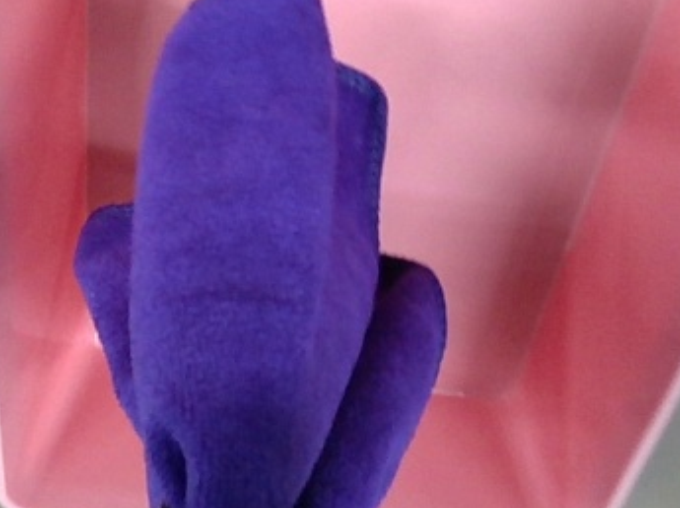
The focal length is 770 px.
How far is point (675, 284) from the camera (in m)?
0.265
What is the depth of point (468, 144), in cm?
32.0
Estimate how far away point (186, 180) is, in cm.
15.8
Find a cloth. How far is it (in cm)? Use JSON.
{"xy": [241, 296], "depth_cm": 14.6}
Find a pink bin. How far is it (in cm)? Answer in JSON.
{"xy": [615, 160], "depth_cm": 31.2}
